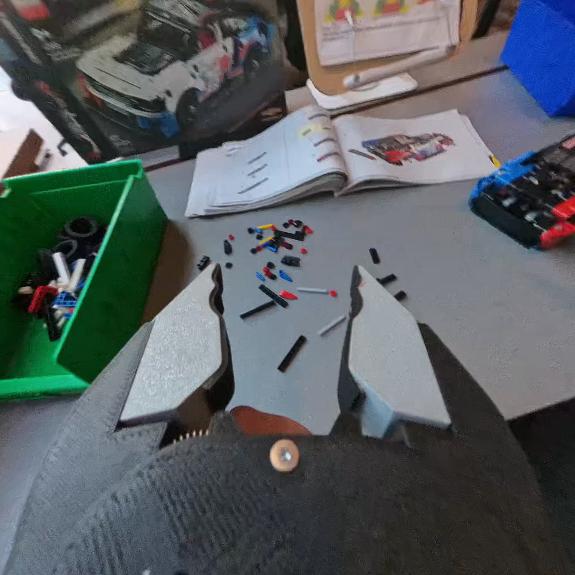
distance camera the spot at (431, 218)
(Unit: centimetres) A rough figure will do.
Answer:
36 centimetres
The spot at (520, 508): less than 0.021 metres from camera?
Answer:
no
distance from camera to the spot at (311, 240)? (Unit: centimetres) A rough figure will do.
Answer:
36 centimetres
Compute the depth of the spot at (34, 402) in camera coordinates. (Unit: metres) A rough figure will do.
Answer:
0.29 metres
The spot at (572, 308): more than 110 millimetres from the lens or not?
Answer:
yes
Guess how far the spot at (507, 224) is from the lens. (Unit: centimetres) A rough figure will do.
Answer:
32 centimetres
